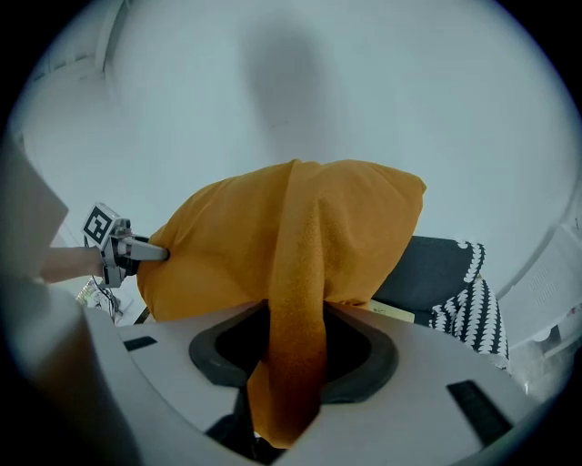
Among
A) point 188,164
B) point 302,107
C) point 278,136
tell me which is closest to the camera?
point 302,107

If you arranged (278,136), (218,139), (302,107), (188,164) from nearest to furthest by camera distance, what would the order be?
(302,107) → (278,136) → (218,139) → (188,164)

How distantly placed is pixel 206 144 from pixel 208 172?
138 mm

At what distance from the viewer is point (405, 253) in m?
0.37

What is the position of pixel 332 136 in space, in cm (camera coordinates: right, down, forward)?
(10.7, -25.5, 31.6)

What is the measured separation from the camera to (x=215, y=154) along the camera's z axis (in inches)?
19.65

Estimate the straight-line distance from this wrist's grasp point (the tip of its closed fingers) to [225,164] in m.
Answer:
0.60

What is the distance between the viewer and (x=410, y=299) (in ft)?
1.30

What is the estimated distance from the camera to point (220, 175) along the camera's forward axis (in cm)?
56.0

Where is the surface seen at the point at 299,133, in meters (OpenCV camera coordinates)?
(0.021, -0.283, 0.342)

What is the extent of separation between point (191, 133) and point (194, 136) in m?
0.03

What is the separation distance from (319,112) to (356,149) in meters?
0.14

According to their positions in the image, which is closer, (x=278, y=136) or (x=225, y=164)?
(x=278, y=136)

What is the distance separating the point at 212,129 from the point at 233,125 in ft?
0.39

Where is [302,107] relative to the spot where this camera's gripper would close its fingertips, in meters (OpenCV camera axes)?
(0.034, -0.387, 0.186)

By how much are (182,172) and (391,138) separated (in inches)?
39.66

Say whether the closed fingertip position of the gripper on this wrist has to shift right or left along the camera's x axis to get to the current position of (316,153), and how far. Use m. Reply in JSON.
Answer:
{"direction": "right", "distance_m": 0.078}

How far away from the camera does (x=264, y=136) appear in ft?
1.26

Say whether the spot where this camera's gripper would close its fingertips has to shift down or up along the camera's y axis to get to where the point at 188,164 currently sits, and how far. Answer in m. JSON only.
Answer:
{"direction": "up", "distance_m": 0.422}

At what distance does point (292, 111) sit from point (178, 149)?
677 millimetres

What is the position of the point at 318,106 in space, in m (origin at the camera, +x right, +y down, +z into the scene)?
(0.068, -0.325, 0.276)

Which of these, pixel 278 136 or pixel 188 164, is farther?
pixel 188 164

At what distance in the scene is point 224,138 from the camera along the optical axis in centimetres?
43.7

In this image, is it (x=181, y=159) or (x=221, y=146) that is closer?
(x=221, y=146)

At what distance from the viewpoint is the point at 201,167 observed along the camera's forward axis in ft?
1.89

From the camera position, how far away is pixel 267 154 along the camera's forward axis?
0.42 meters

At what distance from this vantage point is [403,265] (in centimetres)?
37.9
